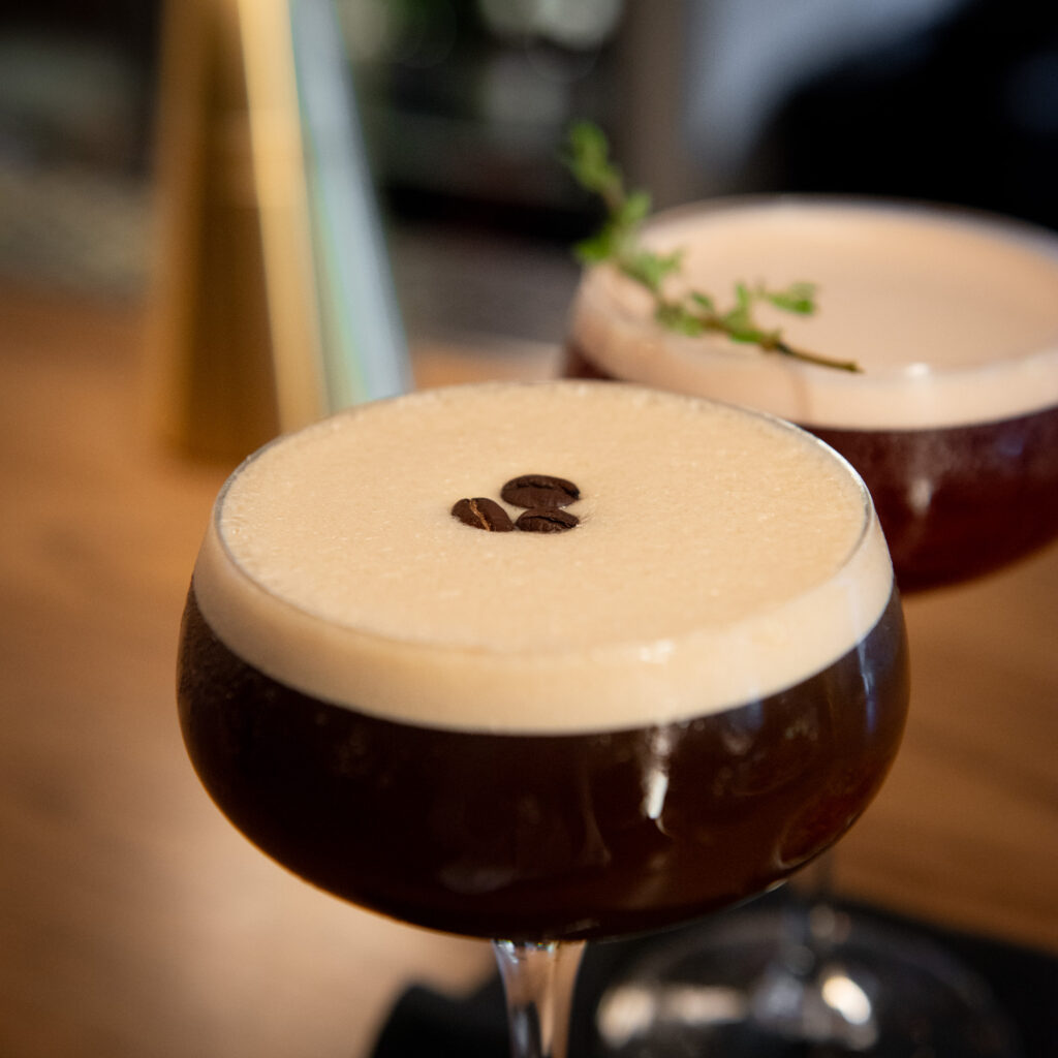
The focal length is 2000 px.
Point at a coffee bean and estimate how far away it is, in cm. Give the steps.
Position in the image: (539, 491)
Edges: (500, 491), (580, 492)
Apparent span = √((580 - 500)² + (492 - 491)²) = 80 px
Physical span ≈ 1.1 cm
Distance = focal length · physical span / apparent span = 2000 · 1.1 / 80 = 27.5 cm
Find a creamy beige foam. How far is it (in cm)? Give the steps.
Position in the image: (533, 610)
Edges: (200, 562), (888, 557)
Apparent span = √((888 - 200)² + (562 - 557)²) = 688 px
Physical span ≈ 9.0 cm
Distance = focal length · physical span / apparent span = 2000 · 9.0 / 688 = 26.2 cm
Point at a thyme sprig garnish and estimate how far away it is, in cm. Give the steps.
Position in the image: (670, 263)
Edges: (564, 160), (858, 369)
Apparent span = √((858 - 564)² + (369 - 160)²) = 361 px
Physical span ≈ 6.5 cm
Distance = focal length · physical span / apparent span = 2000 · 6.5 / 361 = 36.0 cm
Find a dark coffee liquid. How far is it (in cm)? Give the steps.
Position in the image: (543, 794)
Edges: (211, 794), (877, 788)
Apparent span = √((877 - 211)² + (794 - 788)²) = 666 px
Physical span ≈ 8.6 cm
Distance = focal length · physical span / apparent span = 2000 · 8.6 / 666 = 25.8 cm
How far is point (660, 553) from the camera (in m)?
0.262
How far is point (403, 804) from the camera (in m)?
0.252
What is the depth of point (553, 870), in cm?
25.4
